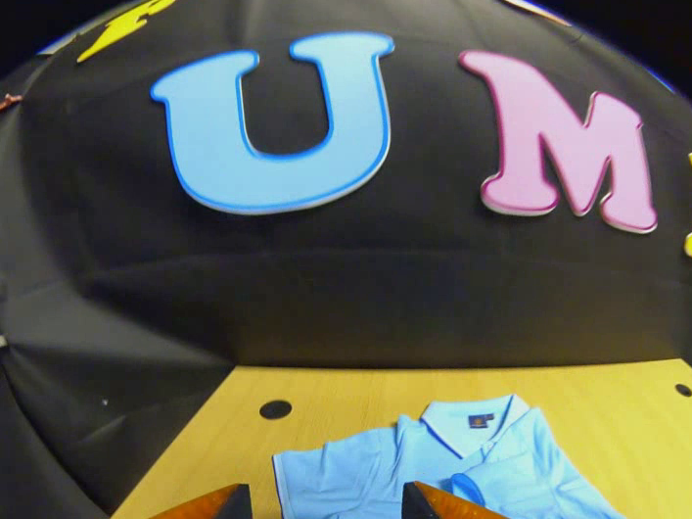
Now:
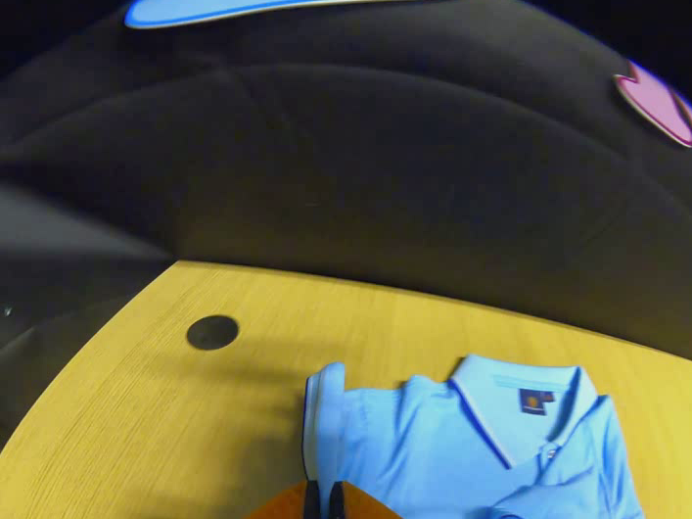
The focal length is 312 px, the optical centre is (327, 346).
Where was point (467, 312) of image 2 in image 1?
[432, 377]
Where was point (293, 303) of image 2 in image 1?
[321, 388]
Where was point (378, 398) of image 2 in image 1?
[379, 433]
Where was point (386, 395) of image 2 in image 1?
[385, 431]
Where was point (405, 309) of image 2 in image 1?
[391, 382]
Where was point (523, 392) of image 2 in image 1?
[471, 417]
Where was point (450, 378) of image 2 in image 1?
[421, 417]
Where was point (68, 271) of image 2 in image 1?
[155, 374]
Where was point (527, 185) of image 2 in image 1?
[444, 293]
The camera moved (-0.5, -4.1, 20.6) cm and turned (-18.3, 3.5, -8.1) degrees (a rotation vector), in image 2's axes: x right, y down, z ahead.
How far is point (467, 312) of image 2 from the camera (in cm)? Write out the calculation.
Match in image 1: (432, 377)
Lens distortion: too large to triangulate
Depth ≈ 33.7 cm
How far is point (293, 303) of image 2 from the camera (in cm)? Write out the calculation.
Match in image 1: (321, 388)
Lens distortion: too large to triangulate
Depth ≈ 33.6 cm
